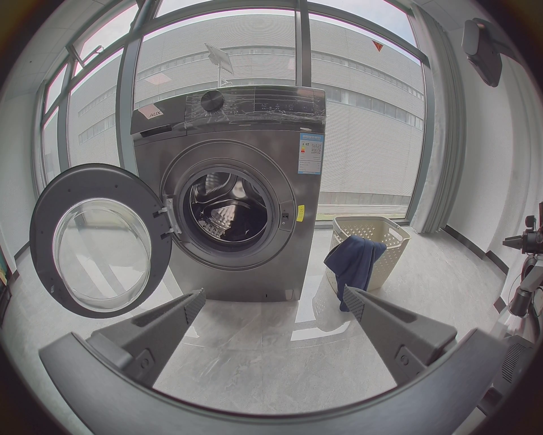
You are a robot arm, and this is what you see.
1. the depth at the spot at (287, 96)?
Estimated at 30.4cm.
2. From the viewpoint of this shot, is the spot at (209, 164) under 18cm away? Answer yes or no.
no
3. If I'm looking through this camera, how far away is the spot at (404, 186)?
Estimated at 125.8cm.
4. Estimate how far the spot at (161, 123) lies from the spot at (287, 96) in the physical scene.
Around 34.6cm, point to point.
5. Work out how far the spot at (207, 233) is from the spot at (209, 164).
It comes to 28.6cm.
